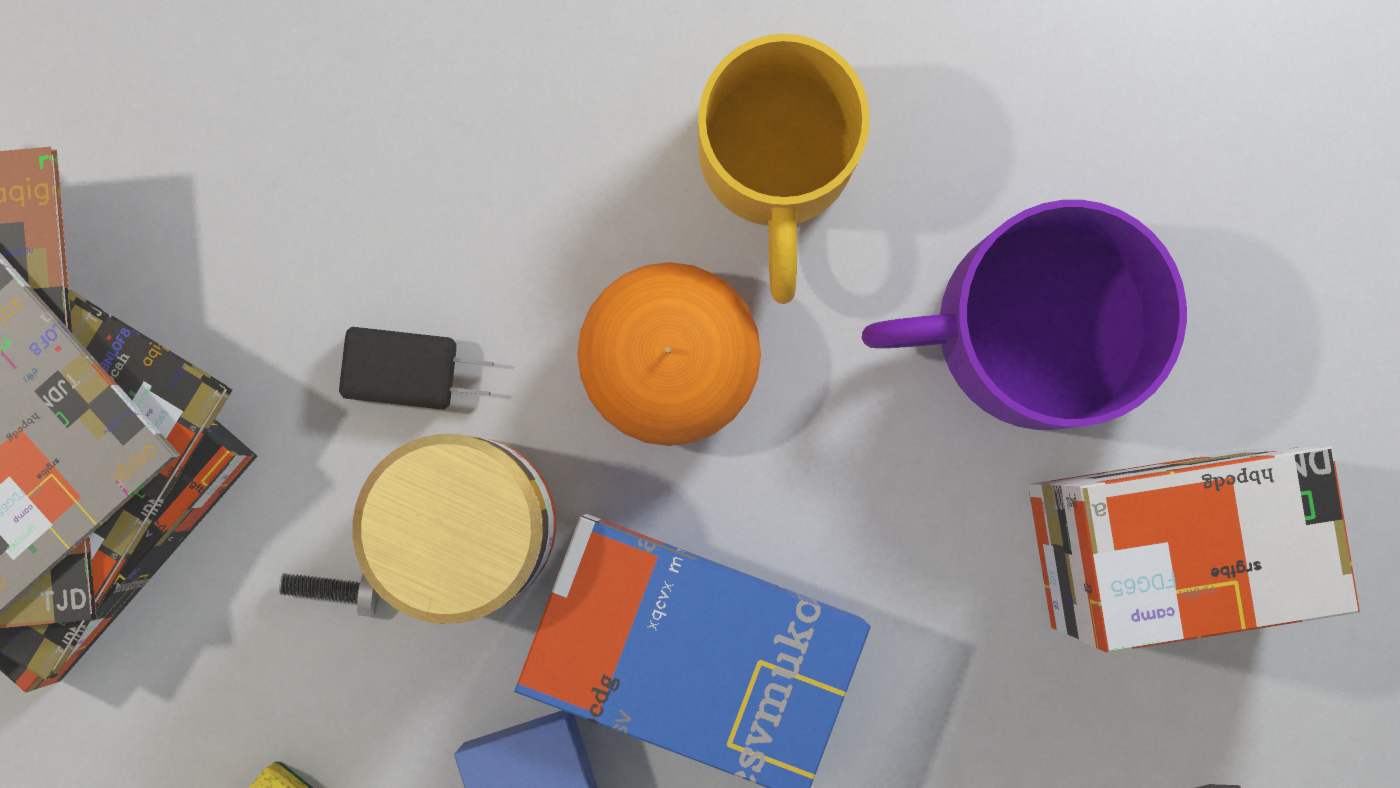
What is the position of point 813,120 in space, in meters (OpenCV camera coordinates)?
(0.049, -0.118, 1.126)

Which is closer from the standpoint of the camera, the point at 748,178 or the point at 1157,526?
the point at 1157,526

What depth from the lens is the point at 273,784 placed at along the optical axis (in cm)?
109.5

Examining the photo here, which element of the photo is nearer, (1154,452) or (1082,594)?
(1082,594)

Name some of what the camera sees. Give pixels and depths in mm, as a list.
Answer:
- charger (400, 368): 1104 mm

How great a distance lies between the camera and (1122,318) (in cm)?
112.4

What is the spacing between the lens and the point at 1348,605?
3.180ft

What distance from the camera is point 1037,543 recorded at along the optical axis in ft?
3.691

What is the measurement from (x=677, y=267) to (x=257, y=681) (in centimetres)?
25.6

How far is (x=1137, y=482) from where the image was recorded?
0.971 metres

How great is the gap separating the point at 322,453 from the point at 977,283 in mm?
291

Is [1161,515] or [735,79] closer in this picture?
[1161,515]

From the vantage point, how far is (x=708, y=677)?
1054mm

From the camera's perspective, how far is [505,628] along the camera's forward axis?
1.124 m

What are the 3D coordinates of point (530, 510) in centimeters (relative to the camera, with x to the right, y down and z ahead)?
(-6.6, 4.5, 101.6)

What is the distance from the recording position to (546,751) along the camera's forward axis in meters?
1.074

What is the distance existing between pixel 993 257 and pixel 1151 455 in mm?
109

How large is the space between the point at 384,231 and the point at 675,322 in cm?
15.0
